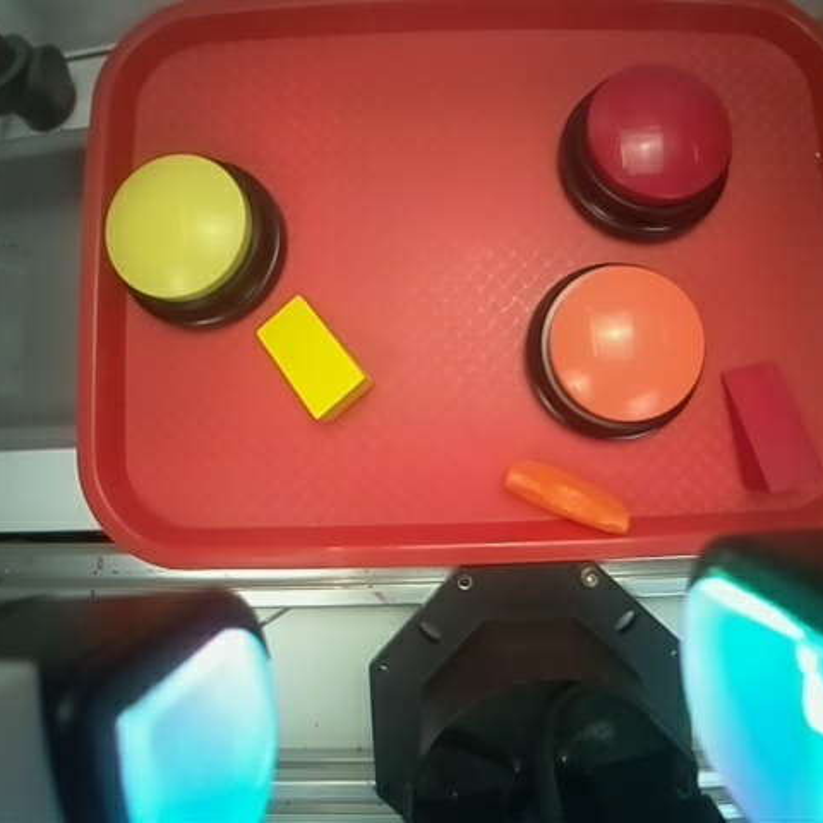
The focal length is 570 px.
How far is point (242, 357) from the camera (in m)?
0.296
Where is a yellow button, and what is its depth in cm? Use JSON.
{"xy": [177, 227], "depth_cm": 26.9}
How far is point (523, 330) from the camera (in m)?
0.301
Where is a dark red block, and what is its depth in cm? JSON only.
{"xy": [774, 427], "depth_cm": 29.0}
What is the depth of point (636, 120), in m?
0.277
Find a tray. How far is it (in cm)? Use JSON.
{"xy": [462, 155], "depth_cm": 30.7}
